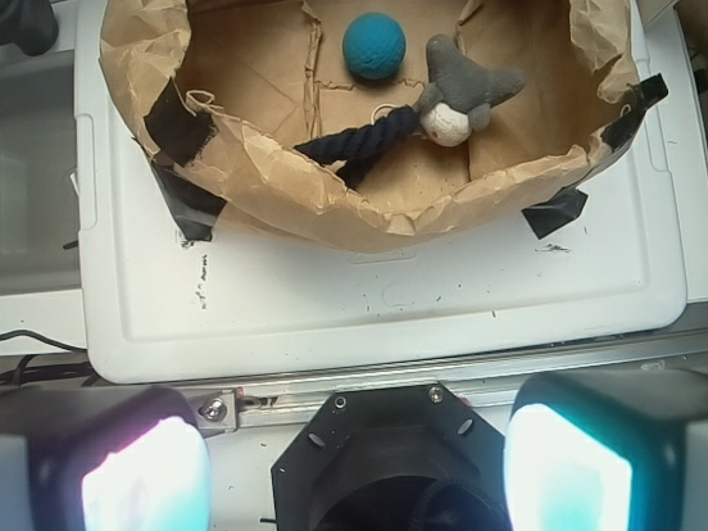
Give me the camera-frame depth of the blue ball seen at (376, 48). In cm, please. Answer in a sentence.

The distance between the lens and the blue ball seen at (376, 48) is 25.8 centimetres.

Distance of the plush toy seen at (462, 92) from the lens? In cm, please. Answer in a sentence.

The distance between the lens and the plush toy seen at (462, 92) is 24.1 centimetres.

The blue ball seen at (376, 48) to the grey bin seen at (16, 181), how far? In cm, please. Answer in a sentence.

The vector from the blue ball seen at (376, 48) to the grey bin seen at (16, 181) has a length of 31.9 centimetres.

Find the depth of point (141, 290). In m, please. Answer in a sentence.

The estimated depth of point (141, 290) from the camera is 0.280 metres.

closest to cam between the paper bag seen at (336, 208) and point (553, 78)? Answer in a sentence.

The nearer to the camera, of the paper bag seen at (336, 208) and point (553, 78), is the paper bag seen at (336, 208).

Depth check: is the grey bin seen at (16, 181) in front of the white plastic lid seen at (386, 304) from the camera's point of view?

nope

